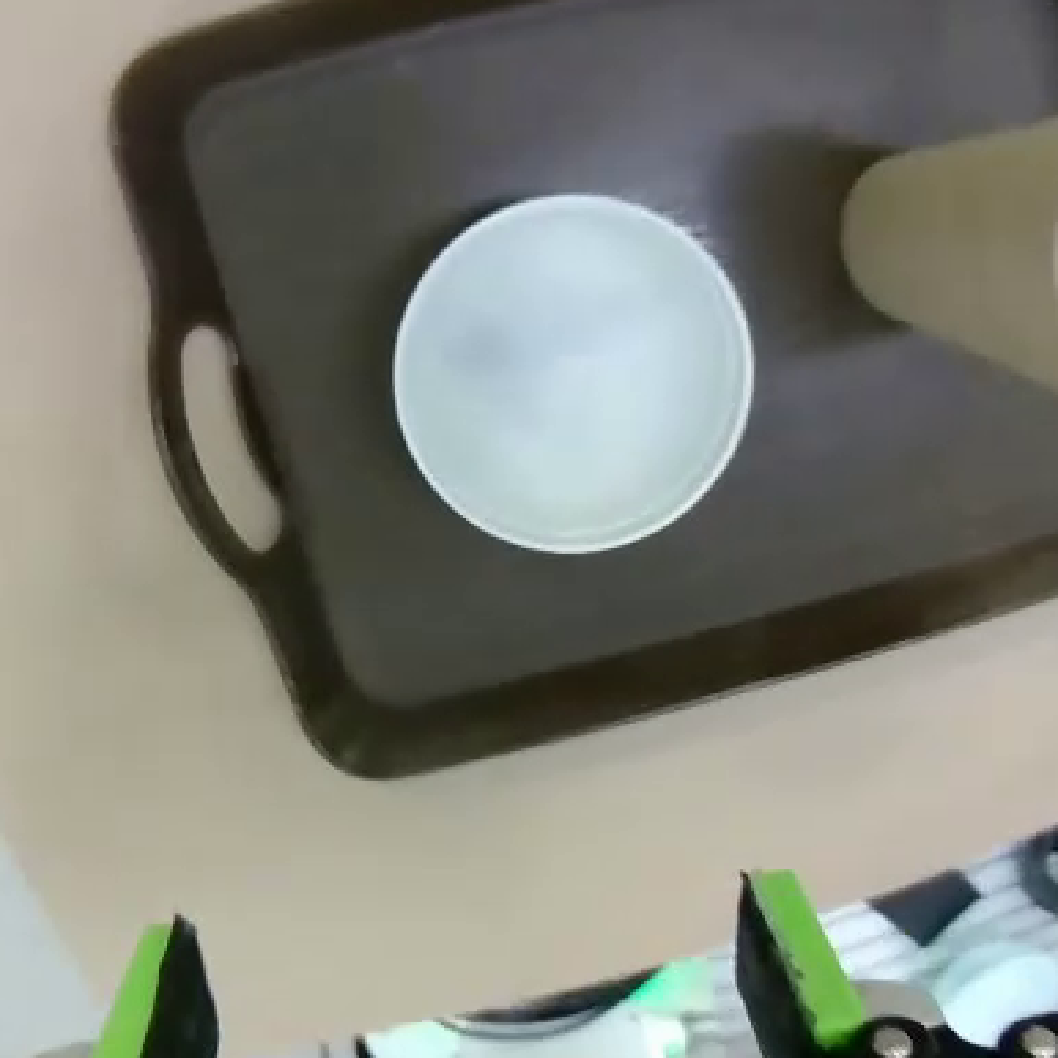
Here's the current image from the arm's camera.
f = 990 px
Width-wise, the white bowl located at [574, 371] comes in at 0.127 metres.
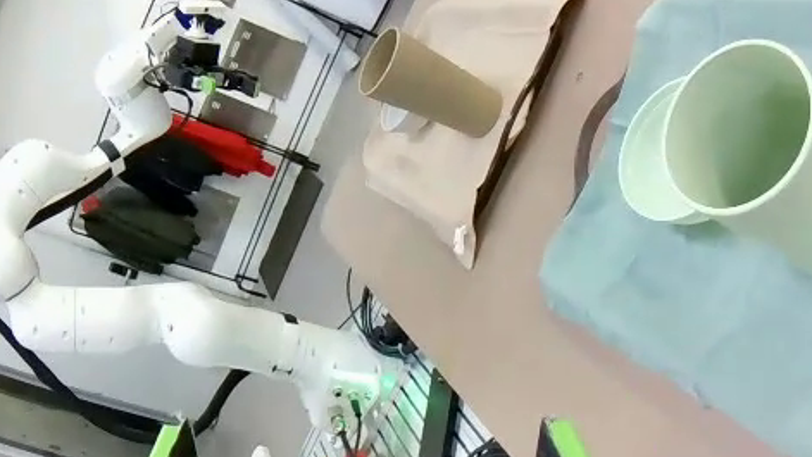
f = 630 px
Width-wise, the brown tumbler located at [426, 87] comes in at 0.073 metres.
